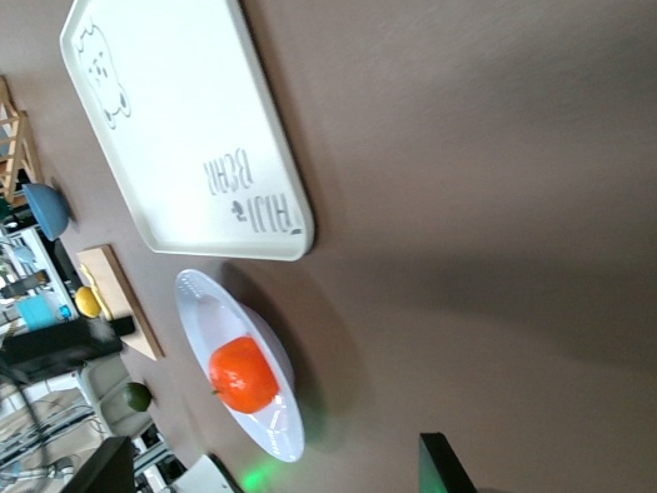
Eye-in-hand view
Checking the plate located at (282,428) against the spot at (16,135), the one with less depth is the plate located at (282,428).
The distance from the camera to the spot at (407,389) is 32 cm.
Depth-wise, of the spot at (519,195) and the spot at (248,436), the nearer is the spot at (519,195).
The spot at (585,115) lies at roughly 17 cm from the camera.
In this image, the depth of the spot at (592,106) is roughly 17 cm.
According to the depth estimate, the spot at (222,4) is 30 cm from the camera.
